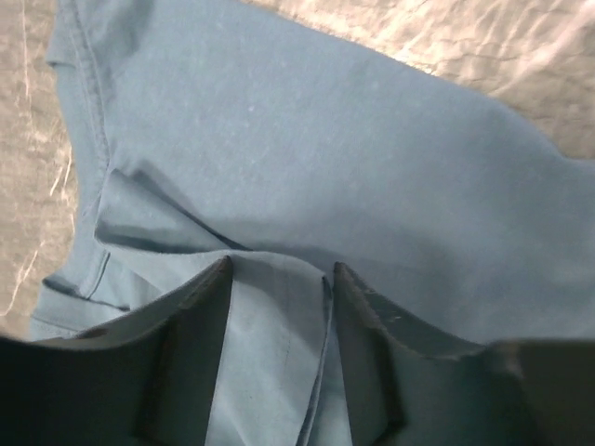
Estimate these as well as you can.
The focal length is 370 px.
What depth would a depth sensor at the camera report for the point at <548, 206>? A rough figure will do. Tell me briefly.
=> The depth is 131 millimetres.
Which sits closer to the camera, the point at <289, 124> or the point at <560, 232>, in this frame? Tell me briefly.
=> It looks like the point at <560, 232> is nearer.
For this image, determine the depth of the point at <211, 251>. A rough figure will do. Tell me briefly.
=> Roughly 174 millimetres.
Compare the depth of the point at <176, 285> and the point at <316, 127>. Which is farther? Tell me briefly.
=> The point at <176, 285>, I'd say.
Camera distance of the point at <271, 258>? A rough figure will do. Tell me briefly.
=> Estimated at 157 millimetres.
